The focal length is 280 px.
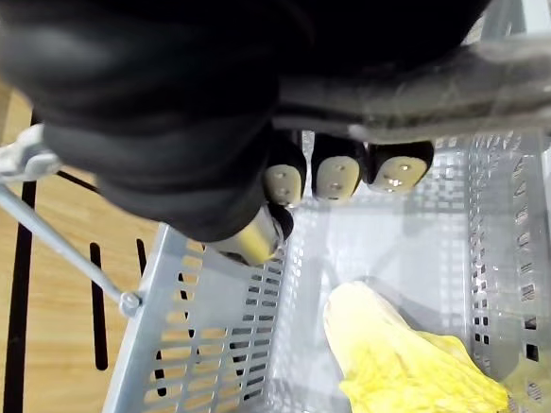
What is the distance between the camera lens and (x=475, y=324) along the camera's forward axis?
248 millimetres

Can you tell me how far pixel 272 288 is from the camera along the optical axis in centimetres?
34.5

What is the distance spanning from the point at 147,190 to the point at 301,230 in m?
0.321

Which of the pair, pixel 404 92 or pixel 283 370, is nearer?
pixel 404 92

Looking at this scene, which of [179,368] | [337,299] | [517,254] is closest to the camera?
[517,254]

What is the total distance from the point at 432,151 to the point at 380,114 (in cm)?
3.2

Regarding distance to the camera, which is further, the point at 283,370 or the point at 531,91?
the point at 283,370

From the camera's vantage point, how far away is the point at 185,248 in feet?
0.759

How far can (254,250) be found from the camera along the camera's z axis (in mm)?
99

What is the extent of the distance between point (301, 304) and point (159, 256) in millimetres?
198

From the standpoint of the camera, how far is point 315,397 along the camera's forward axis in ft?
1.013

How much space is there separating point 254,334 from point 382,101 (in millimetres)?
305

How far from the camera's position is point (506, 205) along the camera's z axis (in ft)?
0.585

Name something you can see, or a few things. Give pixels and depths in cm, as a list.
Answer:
- basket [513,260]: 16.2 cm

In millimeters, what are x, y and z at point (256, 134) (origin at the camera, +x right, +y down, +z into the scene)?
(-4, -16, 63)

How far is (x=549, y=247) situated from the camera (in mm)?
121

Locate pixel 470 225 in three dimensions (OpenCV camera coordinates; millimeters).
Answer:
(199, 19, 289)

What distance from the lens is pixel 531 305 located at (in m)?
0.136
